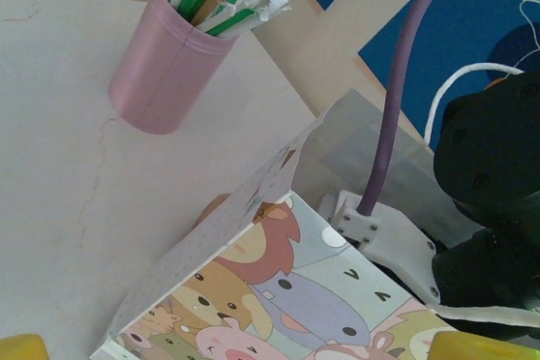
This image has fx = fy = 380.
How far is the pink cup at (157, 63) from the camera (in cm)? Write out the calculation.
True size: about 9.6 cm
Endpoints: (129, 44), (200, 92)
Apparent size = sqrt((200 - 129)^2 + (92 - 44)^2) = 86 px
Depth = focal length * true size / apparent size = 380 * 9.6 / 86 = 42.4 cm
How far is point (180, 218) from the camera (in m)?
0.449
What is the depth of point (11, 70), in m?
0.421
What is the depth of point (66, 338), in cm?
31.4
